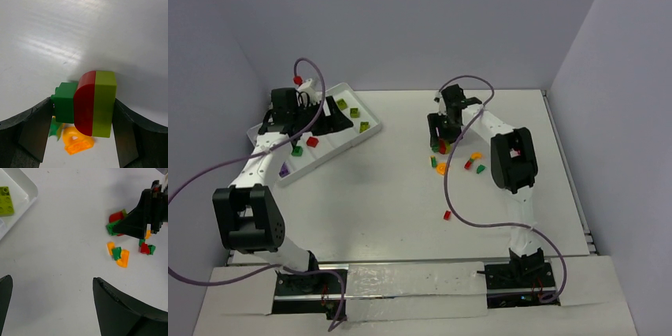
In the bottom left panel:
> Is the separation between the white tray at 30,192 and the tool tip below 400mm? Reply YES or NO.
YES.
